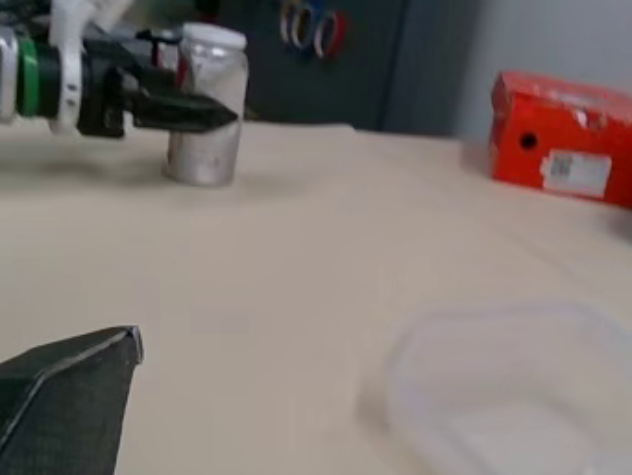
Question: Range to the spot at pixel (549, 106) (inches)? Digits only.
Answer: 28.2

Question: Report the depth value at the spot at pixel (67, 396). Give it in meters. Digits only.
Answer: 0.077

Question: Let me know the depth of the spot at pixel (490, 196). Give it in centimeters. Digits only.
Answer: 69.3

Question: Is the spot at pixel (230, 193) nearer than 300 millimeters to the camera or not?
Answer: No.

